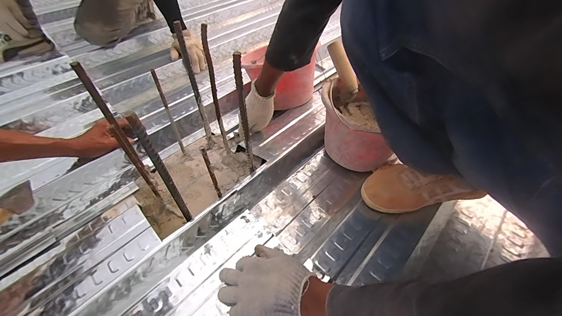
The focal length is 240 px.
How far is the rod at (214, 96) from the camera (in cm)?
51.6
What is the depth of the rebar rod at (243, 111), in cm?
46.3
